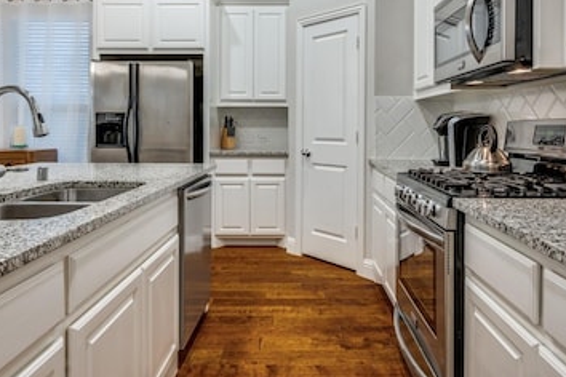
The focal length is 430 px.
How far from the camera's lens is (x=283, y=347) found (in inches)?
91.4

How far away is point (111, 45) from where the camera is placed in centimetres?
443

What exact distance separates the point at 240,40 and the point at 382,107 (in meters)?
1.99

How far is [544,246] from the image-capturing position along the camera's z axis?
915mm

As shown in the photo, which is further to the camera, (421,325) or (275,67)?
(275,67)

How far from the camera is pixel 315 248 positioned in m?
3.74

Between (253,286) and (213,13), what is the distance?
9.24 feet

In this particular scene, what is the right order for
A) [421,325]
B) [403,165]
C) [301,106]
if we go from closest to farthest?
[421,325], [403,165], [301,106]

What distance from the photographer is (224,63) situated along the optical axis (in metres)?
4.46

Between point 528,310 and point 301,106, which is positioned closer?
point 528,310

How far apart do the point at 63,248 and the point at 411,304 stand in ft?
4.54

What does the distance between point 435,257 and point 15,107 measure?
506 cm

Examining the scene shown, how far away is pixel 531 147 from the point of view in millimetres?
1850

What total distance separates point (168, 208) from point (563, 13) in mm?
1655

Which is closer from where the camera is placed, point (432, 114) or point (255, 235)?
point (432, 114)

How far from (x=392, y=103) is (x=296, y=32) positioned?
115cm

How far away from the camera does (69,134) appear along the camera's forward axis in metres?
5.04

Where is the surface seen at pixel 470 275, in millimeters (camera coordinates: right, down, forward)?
(590, 264, 1378)

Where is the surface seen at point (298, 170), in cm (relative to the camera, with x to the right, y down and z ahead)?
(14, -18, 380)

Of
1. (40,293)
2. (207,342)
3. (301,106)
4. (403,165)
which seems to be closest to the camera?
(40,293)

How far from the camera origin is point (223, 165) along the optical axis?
13.7 feet

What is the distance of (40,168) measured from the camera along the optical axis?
2.11 m

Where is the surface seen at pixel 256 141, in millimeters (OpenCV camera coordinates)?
(-294, -559, 4874)
